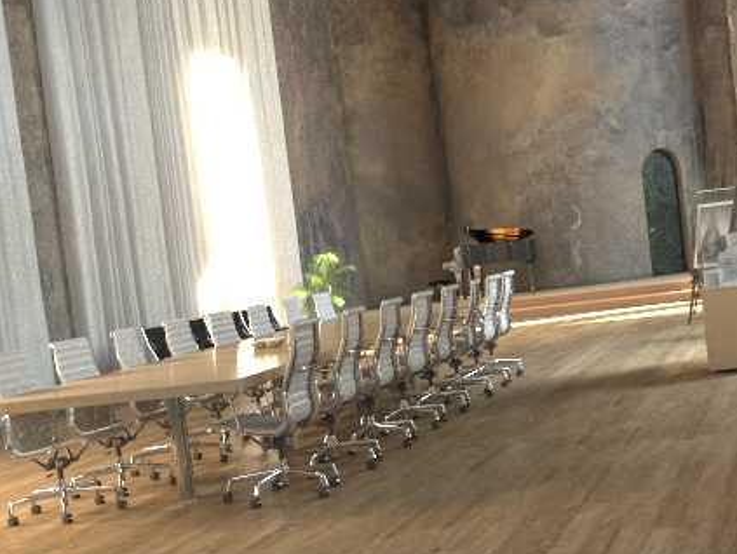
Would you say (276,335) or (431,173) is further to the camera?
(431,173)

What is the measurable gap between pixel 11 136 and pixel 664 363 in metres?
7.20

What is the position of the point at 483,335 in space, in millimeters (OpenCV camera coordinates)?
(1042, 532, 13802)

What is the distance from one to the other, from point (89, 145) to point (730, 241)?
10.4 meters

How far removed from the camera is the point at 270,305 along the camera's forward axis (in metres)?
21.1

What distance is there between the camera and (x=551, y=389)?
518 inches

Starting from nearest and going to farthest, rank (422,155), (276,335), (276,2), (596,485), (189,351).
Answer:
(596,485)
(189,351)
(276,335)
(276,2)
(422,155)

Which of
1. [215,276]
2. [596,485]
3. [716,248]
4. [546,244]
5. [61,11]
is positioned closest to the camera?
[596,485]

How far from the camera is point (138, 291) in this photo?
18855 millimetres

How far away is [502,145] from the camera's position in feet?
91.4

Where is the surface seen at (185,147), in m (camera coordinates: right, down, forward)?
(-2.43, -1.72, 20.71)

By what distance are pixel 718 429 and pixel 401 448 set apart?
2216mm

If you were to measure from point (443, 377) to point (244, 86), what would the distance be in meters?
8.89

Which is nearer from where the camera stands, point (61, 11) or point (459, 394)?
point (459, 394)

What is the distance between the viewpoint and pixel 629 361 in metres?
14.9

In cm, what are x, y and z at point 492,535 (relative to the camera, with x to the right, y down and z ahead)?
(57, 119, 694)

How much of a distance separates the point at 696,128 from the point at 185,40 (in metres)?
11.0

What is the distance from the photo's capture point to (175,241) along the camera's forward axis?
19982 mm

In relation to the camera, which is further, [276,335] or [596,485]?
[276,335]

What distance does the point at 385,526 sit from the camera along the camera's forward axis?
7.51m

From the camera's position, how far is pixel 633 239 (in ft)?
89.7

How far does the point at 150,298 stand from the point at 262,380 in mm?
10741

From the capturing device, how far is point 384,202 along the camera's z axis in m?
28.9
